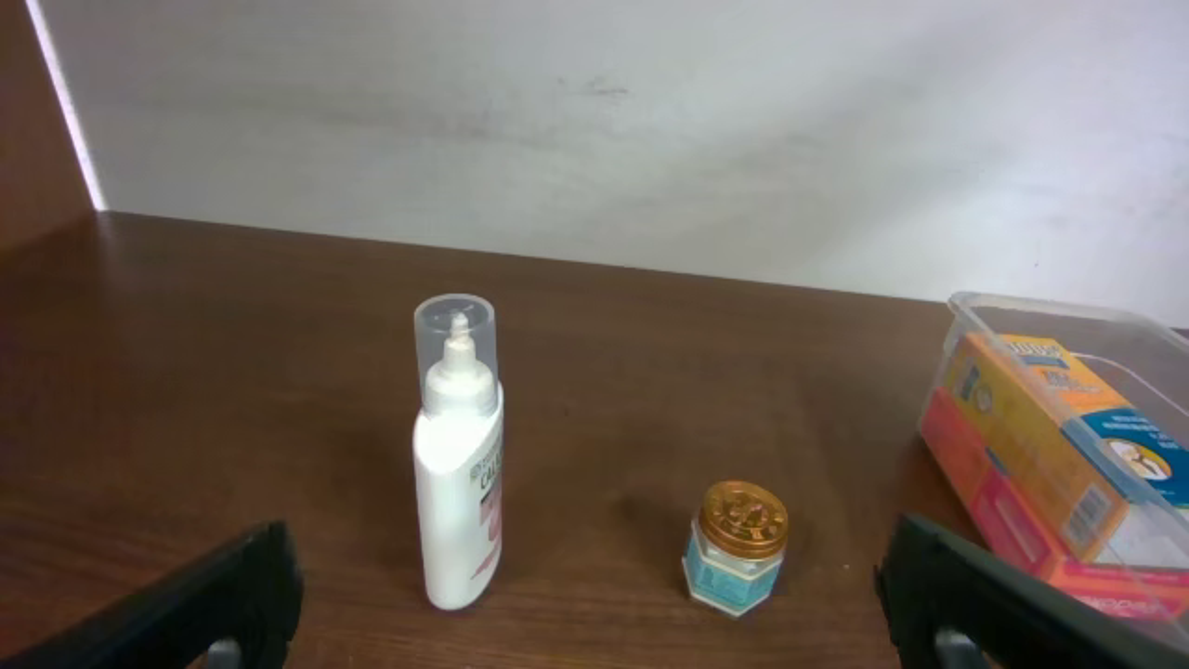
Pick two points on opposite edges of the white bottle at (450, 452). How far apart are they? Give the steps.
True span ≈ 3.4 cm
Opposite edges: (415, 452), (500, 452)
Span in pixels = 500 − 415 = 85 px
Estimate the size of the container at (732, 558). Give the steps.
True span ≈ 5.9 cm
Opposite edges: (715, 606), (755, 486)
Span in pixels = √((755 − 715)² + (606 − 486)²) = 126 px
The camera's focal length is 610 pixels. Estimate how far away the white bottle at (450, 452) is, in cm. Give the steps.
Depth = focal length × true span ÷ span in pixels = 610 × 3.4 ÷ 85 = 24.4 cm
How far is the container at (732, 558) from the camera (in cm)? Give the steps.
Depth = focal length × true span ÷ span in pixels = 610 × 5.9 ÷ 126 = 28.6 cm
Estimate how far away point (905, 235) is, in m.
0.600
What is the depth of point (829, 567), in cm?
31.2
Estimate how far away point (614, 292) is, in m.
0.579
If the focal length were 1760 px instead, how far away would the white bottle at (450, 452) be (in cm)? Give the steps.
Depth = focal length × true span ÷ span in pixels = 1760 × 3.4 ÷ 85 = 70.4 cm
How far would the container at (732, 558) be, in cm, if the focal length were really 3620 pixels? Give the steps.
Depth = focal length × true span ÷ span in pixels = 3620 × 5.9 ÷ 126 = 169.5 cm
